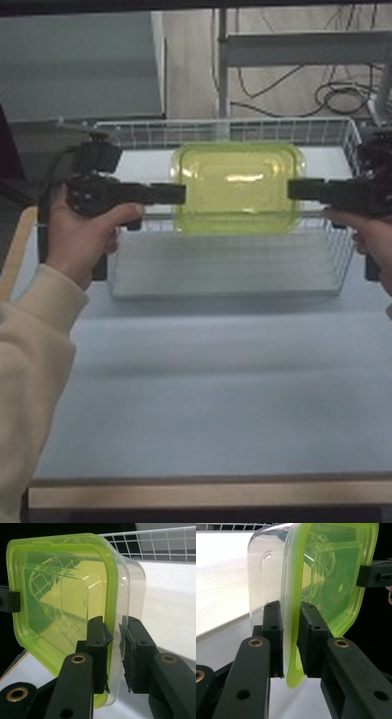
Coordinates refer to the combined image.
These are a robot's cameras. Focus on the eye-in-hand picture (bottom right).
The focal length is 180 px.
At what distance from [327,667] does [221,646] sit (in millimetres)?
323

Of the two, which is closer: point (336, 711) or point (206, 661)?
point (336, 711)

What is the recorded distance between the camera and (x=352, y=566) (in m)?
0.212

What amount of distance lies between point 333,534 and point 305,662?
0.142m

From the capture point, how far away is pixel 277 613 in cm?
9.7

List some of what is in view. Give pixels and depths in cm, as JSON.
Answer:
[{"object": "box", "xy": [324, 572], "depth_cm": 18.9}]

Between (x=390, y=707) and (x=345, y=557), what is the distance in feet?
0.589

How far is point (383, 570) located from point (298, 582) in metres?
0.143

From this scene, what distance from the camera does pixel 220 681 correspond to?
0.064 m

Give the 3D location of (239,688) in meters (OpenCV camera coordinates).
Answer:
(-0.016, 0.020, 0.050)

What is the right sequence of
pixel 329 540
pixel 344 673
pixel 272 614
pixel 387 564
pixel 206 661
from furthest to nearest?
1. pixel 206 661
2. pixel 387 564
3. pixel 329 540
4. pixel 272 614
5. pixel 344 673

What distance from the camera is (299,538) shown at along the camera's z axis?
94mm

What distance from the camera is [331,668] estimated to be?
71 mm

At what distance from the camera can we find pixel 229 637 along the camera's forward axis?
1.241ft

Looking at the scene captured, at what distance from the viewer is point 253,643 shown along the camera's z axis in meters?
0.074

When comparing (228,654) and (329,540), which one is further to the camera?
(228,654)

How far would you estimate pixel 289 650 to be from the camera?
11.1 cm

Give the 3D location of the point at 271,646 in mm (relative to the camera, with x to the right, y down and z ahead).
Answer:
(-10, 12, 81)
